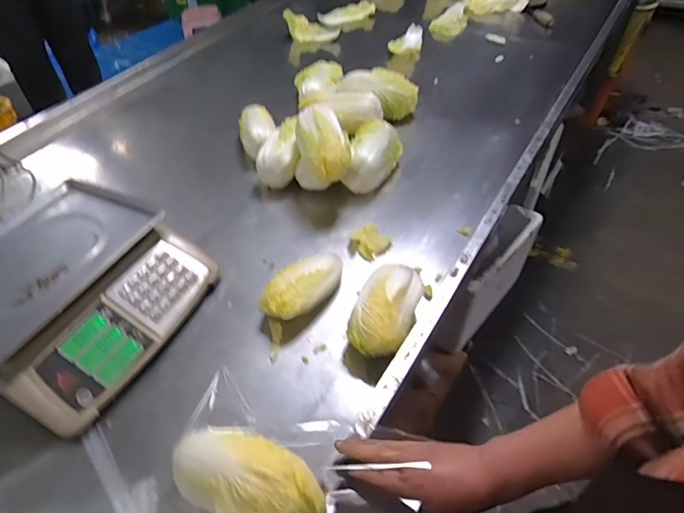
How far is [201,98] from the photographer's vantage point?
1398 mm

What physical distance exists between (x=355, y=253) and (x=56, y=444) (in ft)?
1.77

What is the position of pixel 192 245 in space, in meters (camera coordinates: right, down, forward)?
(-0.254, -0.017, 0.733)

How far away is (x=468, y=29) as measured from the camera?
4.797ft

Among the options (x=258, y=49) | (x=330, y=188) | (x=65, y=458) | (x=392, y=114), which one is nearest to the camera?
(x=65, y=458)

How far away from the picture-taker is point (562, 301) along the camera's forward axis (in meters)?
1.66

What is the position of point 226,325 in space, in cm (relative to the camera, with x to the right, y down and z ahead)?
(-18.5, 11.0, 68.4)

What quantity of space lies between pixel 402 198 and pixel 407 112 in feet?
0.91

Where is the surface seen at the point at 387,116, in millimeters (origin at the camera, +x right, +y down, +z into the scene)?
(98, -318, 1057)

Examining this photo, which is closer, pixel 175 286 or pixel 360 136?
pixel 175 286

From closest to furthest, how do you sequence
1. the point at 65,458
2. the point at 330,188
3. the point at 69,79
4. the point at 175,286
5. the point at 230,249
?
the point at 65,458
the point at 175,286
the point at 230,249
the point at 330,188
the point at 69,79

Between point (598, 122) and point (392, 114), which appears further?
point (598, 122)

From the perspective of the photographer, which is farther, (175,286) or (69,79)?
(69,79)

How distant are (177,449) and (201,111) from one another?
46.59 inches

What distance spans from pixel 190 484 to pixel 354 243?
474 mm

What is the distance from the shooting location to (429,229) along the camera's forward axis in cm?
83.5

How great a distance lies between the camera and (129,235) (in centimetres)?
69.3

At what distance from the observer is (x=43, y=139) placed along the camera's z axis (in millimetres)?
1094

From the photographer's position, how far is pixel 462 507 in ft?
1.39

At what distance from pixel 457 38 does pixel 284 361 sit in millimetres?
1203

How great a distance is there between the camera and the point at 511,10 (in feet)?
5.06

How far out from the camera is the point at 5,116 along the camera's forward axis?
168.3 centimetres

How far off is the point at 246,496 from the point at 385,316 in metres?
0.28
